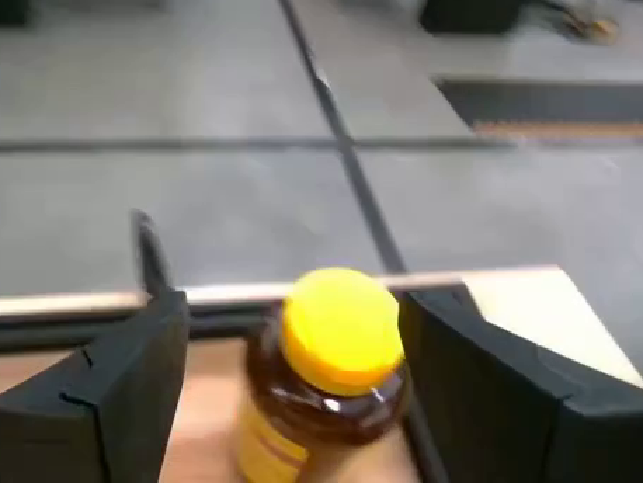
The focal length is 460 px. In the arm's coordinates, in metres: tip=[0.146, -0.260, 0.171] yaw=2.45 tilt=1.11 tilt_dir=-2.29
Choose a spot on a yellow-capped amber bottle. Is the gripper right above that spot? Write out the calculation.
Yellow-capped amber bottle: at (325, 354)
Spot straight below the gripper: (273, 427)
Gap right in the image ~ 0.014 m
Gap up in the image ~ 0.011 m
Image right, in the arm's axes = (cos(yaw), sin(yaw)) = (cos(2.45), sin(2.45)) = (-0.770, 0.638)
Image up, in the arm's axes = (-sin(yaw), cos(yaw)) = (-0.638, -0.770)
Move = gap right * image right + gap up * image up = 0.014 * (-0.770, 0.638) + 0.011 * (-0.638, -0.770) = (-0.018, 0.000) m
Goal = tip + move = (0.146, -0.260) + (-0.018, 0.000) = (0.128, -0.260) m
Distance to move = sqrt((-0.018)**2 + 0.000**2) = 0.018 m
Lined up (within 0.02 m)? 0.018 < 0.02, so yes
